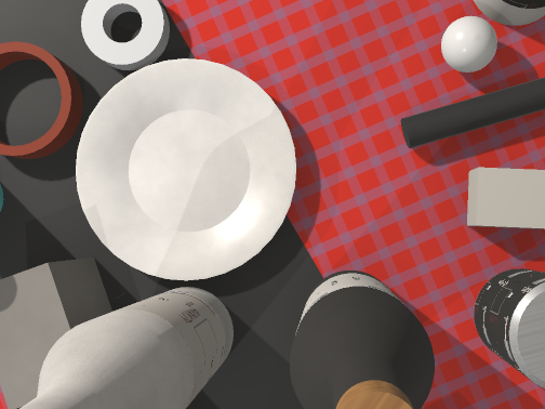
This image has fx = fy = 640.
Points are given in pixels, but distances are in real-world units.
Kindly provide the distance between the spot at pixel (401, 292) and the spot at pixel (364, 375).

Roughly 278 millimeters

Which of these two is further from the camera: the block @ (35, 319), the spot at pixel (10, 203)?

The spot at pixel (10, 203)

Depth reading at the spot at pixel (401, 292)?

Roughly 513 millimeters

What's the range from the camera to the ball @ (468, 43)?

Roughly 475 millimeters

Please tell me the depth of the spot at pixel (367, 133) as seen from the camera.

Roughly 521 millimeters

